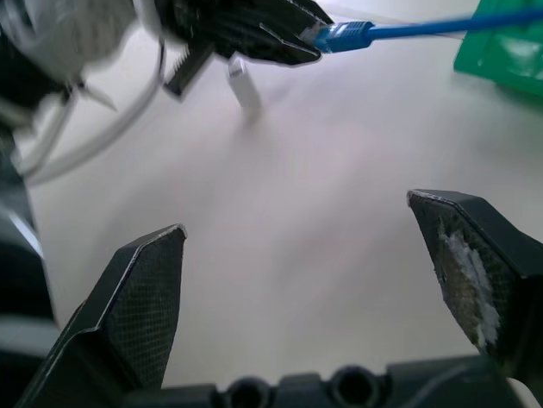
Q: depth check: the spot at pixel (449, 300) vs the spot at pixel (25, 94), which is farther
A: The spot at pixel (25, 94).
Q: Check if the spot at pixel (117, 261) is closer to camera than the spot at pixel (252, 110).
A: Yes.
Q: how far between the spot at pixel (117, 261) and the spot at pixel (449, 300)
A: About 3.1 in.
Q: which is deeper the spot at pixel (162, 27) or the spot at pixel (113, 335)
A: The spot at pixel (162, 27).
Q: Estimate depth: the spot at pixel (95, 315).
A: About 2.4 in.
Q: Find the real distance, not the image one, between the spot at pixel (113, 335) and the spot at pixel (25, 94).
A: About 9.9 in.
